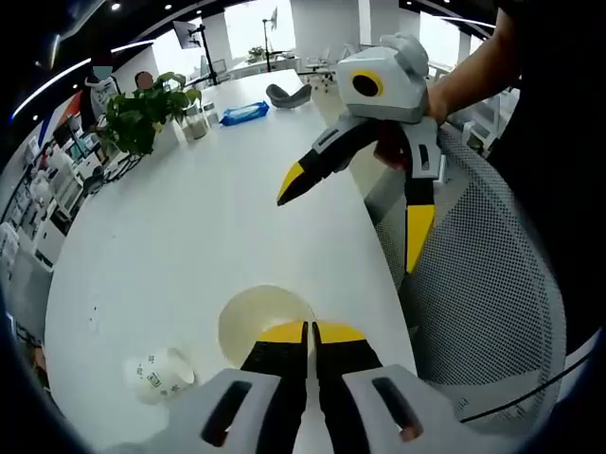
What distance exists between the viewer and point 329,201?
0.35 metres

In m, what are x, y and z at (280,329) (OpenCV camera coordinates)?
(-0.015, 0.057, 0.100)

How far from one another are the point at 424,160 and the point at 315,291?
0.20 meters

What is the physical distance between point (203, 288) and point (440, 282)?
1.162ft

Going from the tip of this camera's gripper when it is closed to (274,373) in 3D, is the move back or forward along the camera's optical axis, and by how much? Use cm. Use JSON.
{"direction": "back", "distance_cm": 6.5}

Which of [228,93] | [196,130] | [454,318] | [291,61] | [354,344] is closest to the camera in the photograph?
[354,344]

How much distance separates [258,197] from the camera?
36.8 cm

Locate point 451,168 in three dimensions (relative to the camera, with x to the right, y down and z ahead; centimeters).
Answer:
(19.1, -7.7, 20.9)

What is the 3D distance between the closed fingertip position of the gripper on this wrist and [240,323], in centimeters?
5.2

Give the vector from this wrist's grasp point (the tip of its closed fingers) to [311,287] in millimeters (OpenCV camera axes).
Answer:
(8, 30, 134)

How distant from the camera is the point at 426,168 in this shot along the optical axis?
0.13m

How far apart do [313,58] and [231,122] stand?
4.76 m

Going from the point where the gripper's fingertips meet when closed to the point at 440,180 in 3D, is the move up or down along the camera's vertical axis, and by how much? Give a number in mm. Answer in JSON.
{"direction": "up", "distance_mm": 87}

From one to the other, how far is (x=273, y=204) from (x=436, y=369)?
409 mm

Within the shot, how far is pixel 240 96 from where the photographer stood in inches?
34.51

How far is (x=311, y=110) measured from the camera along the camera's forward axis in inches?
24.48

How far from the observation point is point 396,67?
0.11 meters

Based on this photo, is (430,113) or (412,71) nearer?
(412,71)

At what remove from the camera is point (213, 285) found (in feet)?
0.87

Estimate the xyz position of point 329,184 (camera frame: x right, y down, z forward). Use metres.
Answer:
(0.042, -0.079, 0.373)

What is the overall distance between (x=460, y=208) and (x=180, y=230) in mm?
470

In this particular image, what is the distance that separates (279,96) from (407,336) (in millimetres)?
805

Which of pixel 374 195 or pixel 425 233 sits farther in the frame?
pixel 374 195

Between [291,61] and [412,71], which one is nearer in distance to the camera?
[412,71]

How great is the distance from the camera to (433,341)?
0.23 meters

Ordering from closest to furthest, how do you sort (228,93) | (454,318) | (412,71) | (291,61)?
1. (412,71)
2. (454,318)
3. (228,93)
4. (291,61)

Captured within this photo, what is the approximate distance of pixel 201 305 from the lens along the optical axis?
0.25 meters
